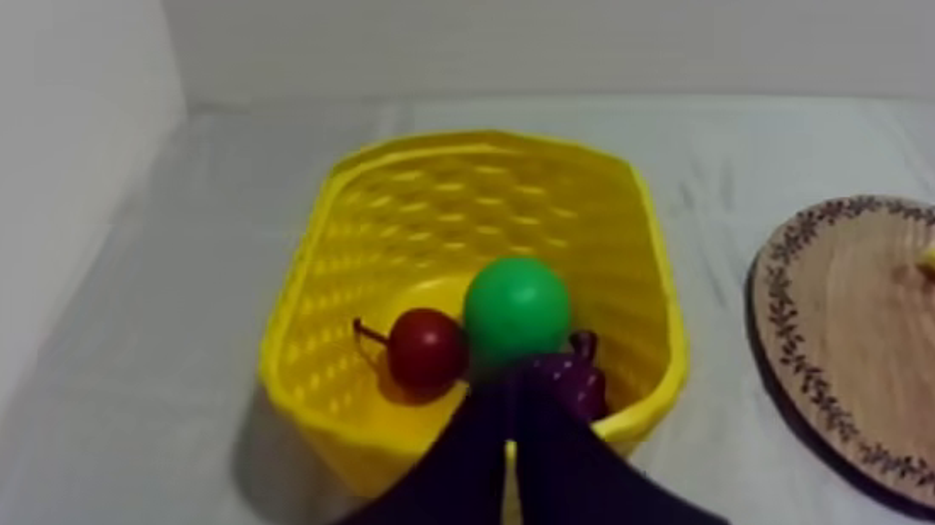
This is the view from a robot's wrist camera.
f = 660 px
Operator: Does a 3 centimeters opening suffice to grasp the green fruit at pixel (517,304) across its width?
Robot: no
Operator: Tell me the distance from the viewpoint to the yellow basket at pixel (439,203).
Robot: 44.0 centimeters
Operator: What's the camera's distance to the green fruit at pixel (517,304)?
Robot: 38.0 centimeters
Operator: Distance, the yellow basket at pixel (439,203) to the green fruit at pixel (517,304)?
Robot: 9.9 centimeters
